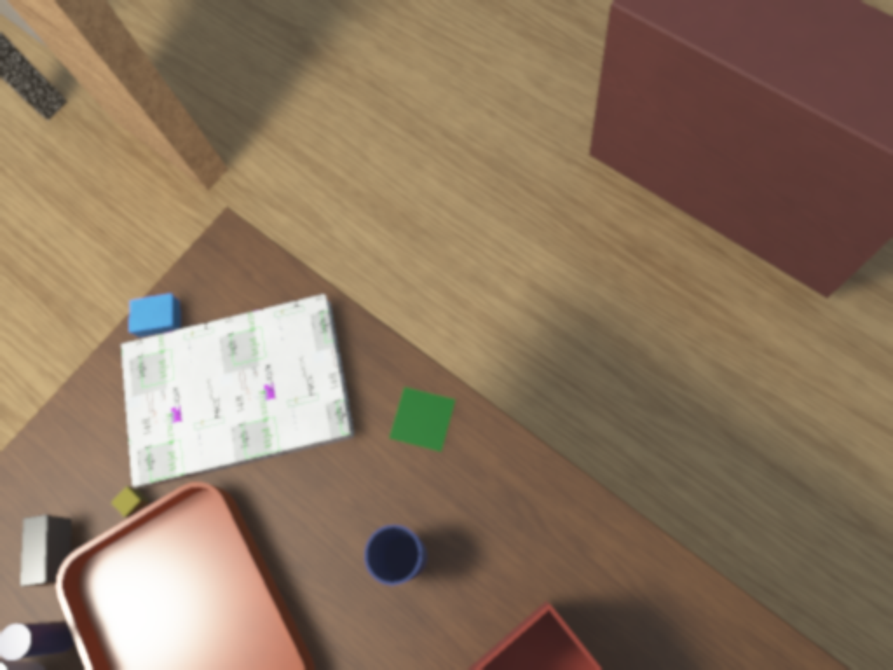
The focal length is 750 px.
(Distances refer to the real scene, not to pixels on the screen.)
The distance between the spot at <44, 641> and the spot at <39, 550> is 9.2 cm.
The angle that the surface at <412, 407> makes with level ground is 0°.
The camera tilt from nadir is 19°.
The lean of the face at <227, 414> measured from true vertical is 90°.
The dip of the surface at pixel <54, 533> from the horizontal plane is 89°.
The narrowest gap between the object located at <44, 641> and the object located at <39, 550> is 3.8 cm.
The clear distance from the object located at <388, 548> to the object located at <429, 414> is 9.2 cm.
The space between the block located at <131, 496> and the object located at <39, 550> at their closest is 5.8 cm.
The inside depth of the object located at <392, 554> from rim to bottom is 7.3 cm.
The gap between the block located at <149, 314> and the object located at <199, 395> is 0.9 cm.
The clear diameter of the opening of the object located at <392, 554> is 5.0 cm.
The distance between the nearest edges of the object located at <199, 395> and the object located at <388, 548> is 11.6 cm.
